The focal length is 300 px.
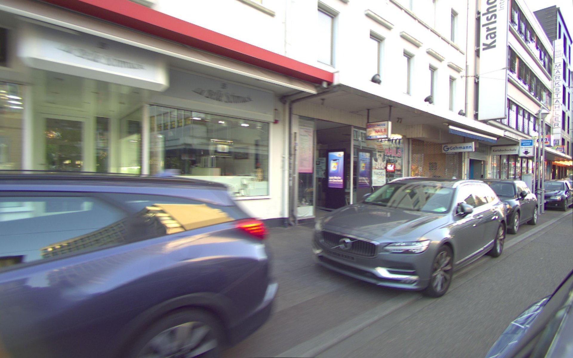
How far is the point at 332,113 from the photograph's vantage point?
355 inches

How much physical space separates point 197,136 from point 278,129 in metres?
4.15

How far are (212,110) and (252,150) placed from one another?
99.3 inches

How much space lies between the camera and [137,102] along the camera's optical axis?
5696 millimetres

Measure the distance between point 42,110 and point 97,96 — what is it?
224cm

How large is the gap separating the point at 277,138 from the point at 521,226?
7876 mm

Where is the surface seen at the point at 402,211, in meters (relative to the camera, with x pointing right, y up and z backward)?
(1.74, -0.50, -4.30)

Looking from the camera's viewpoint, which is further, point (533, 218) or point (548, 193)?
point (548, 193)

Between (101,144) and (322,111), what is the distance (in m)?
5.89

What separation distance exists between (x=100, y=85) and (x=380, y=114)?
8.27m

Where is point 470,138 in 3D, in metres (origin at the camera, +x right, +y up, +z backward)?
(9.25, 1.77, -14.62)

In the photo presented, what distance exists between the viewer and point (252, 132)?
8760 mm

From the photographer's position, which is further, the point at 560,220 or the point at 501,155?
the point at 501,155

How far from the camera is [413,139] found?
12.2 meters

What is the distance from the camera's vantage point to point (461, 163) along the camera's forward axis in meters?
15.8

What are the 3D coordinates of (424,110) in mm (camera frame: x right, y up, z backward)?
(4443, 1960, -9262)

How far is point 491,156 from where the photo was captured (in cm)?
1874

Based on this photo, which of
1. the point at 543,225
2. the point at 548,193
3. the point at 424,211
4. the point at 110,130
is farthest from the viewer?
the point at 548,193

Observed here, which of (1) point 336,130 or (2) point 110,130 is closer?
(2) point 110,130

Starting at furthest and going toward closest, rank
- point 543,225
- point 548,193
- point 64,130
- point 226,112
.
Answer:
point 548,193
point 543,225
point 64,130
point 226,112

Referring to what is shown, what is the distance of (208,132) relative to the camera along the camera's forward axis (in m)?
10.9

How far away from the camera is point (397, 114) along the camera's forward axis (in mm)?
10042

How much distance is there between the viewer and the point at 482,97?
16827 mm
